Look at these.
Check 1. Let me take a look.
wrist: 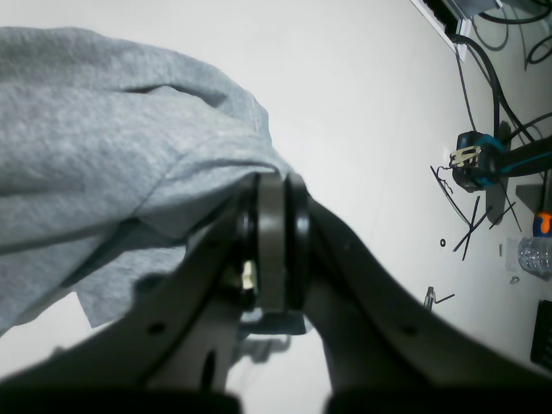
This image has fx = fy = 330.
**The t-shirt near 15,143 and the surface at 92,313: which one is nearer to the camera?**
the t-shirt near 15,143

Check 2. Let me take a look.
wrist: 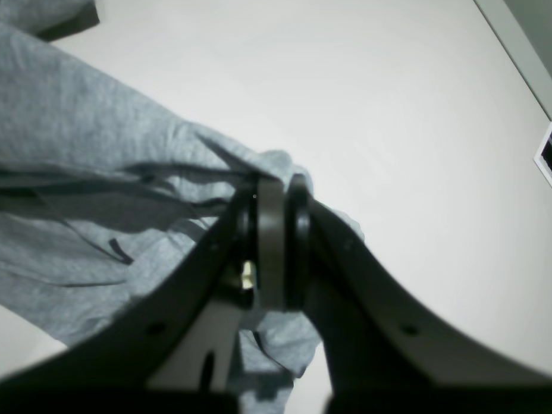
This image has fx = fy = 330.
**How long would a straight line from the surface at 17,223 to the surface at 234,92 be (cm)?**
17.0 cm

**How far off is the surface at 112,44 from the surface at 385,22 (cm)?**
27.1 cm

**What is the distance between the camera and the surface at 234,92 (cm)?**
26.3 cm

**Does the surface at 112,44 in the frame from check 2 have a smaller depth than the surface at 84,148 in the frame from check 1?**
nope

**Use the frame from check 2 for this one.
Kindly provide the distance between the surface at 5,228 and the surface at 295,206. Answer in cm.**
16.4 cm

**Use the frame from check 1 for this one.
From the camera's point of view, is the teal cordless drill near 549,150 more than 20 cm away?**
yep

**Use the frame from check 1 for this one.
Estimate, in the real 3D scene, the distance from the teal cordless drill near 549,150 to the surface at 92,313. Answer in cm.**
50.0 cm

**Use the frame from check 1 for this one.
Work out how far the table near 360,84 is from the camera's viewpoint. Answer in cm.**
36.9 cm

